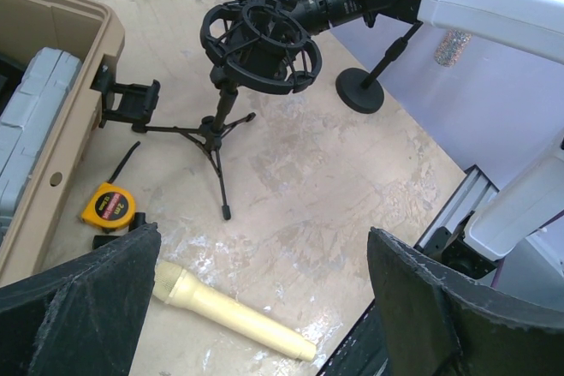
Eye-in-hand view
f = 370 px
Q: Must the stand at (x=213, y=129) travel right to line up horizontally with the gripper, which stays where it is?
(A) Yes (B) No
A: (A) Yes
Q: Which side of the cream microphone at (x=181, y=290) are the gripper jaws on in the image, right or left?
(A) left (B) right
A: (B) right
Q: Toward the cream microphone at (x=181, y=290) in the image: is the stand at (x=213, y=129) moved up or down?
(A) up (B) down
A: (B) down
